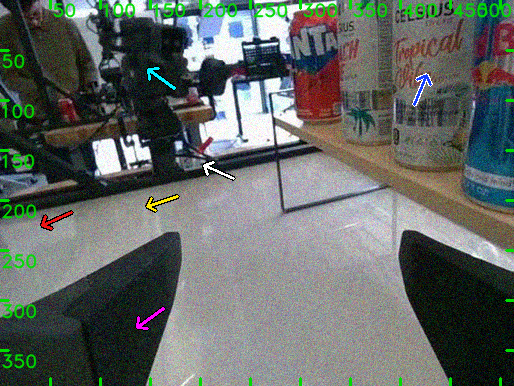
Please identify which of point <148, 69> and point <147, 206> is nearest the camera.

Point <148, 69>.

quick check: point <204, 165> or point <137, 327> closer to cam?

Point <137, 327>.

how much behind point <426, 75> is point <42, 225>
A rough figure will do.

459 mm.

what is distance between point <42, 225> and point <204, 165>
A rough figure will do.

345 mm.

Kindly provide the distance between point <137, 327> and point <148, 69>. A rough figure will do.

498 mm.

